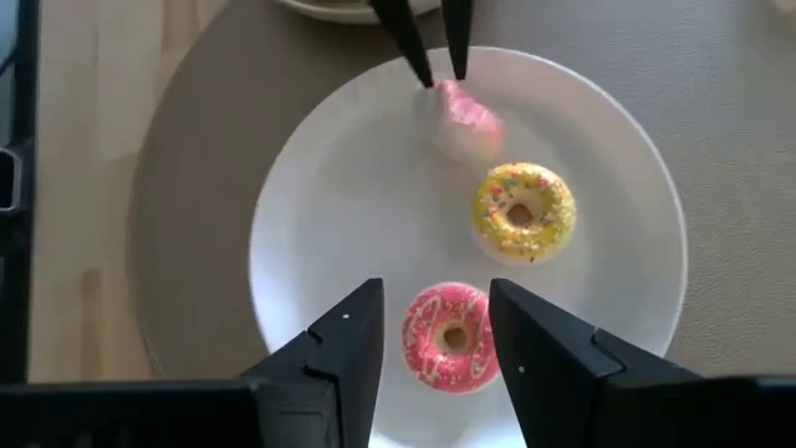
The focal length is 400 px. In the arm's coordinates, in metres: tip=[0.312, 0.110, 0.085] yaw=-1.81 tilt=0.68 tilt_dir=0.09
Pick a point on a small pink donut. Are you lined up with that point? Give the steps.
Small pink donut: pixel (449, 342)
Going straight down, the gripper lands at: (469, 310)
Gap right in the picture ≈ -0.009 m
Gap up in the picture ≈ -0.014 m
Picture right, in the arm's axes = (cos(yaw), sin(yaw)) = (cos(-1.81), sin(-1.81)) = (-0.237, -0.972)
Picture up, in the arm's axes = (-sin(yaw), cos(yaw)) = (0.972, -0.237)
Move = gap right · picture right + gap up · picture up = -0.009 · (-0.237, -0.972) + (-0.014) · (0.972, -0.237) = (-0.011, 0.012) m
New position = tip + move = (0.312, 0.110) + (-0.011, 0.012) = (0.301, 0.122) m
Distance to move = √((-0.011)² + 0.012²) = 0.016 m
Lined up (within 0.02 m)? 0.016 < 0.02, so yes
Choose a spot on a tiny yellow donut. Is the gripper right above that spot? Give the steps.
Tiny yellow donut: pixel (524, 203)
Going straight down, the gripper lands at: (469, 310)
Gap right in the picture ≈ 0.025 m
Gap up in the picture ≈ 0.047 m
Picture right, in the arm's axes = (cos(yaw), sin(yaw)) = (cos(-1.81), sin(-1.81)) = (-0.237, -0.972)
Picture up, in the arm's axes = (-sin(yaw), cos(yaw)) = (0.972, -0.237)
Move = gap right · picture right + gap up · picture up = 0.025 · (-0.237, -0.972) + 0.047 · (0.972, -0.237) = (0.040, -0.035) m
New position = tip + move = (0.312, 0.110) + (0.040, -0.035) = (0.352, 0.075) m
Distance to move = √(0.040² + (-0.035)²) = 0.053 m
Lined up (within 0.02 m)? 0.053 ≥ 0.02, so no
